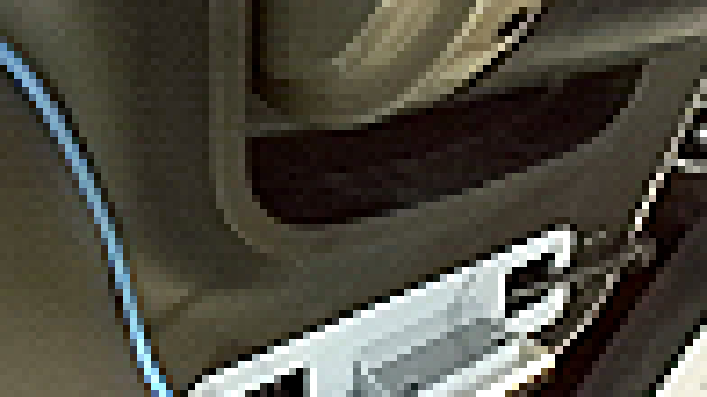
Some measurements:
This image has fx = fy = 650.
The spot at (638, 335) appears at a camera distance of 100.2 cm.
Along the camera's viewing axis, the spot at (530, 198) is 30.5 cm out.
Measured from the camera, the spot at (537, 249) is 31.9 cm away.
